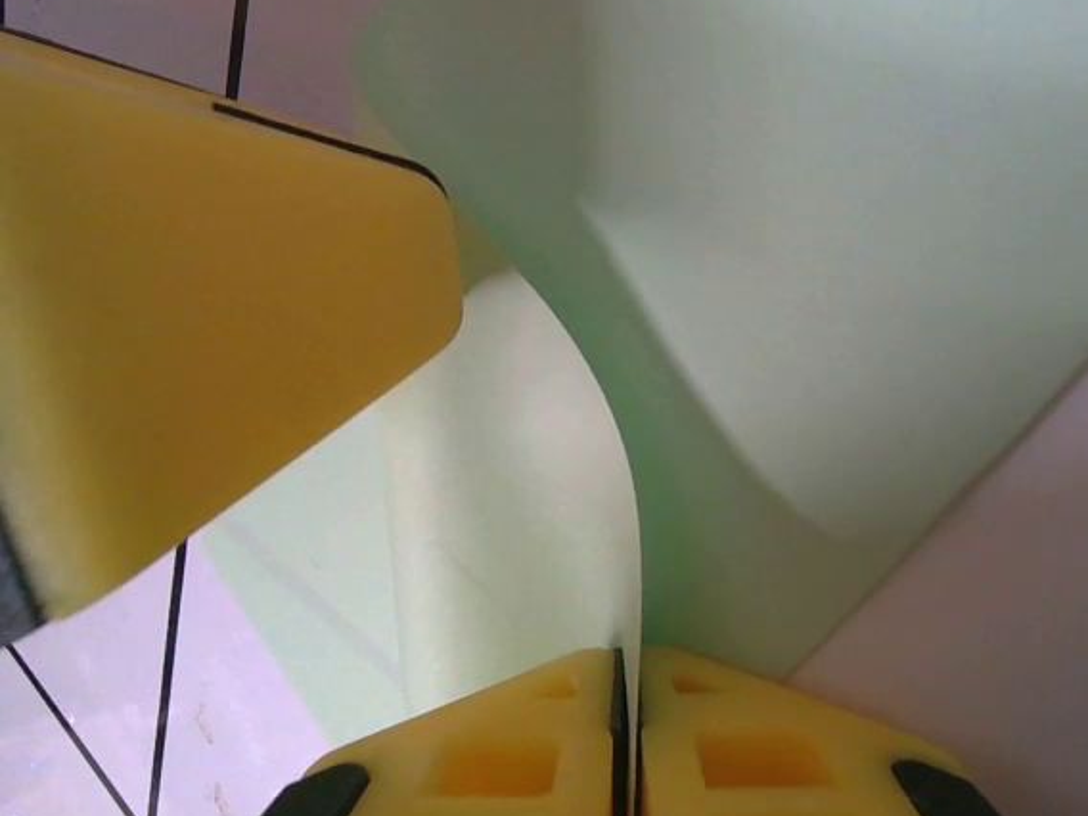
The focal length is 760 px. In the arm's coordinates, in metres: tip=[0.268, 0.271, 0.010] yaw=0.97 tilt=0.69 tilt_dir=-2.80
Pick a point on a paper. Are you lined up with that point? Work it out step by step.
Paper: pixel (836, 196)
Going straight down, the gripper lands at: (636, 680)
Gap right in the picture ≈ 0.026 m
Gap up in the picture ≈ 0.056 m
Picture right, in the arm's axes = (cos(yaw), sin(yaw)) = (cos(0.97), sin(0.97)) = (0.565, 0.825)
Picture up, in the arm's axes = (-sin(yaw), cos(yaw)) = (-0.825, 0.565)
Move = gap right × picture right + gap up × picture up = 0.026 × (0.565, 0.825) + 0.056 × (-0.825, 0.565) = (-0.032, 0.053) m
New position = tip + move = (0.268, 0.271) + (-0.032, 0.053) = (0.236, 0.324) m
Length of the move = √((-0.032)² + 0.053²) = 0.062 m
Lined up (within 0.02 m)? 0.062 ≥ 0.02, so no
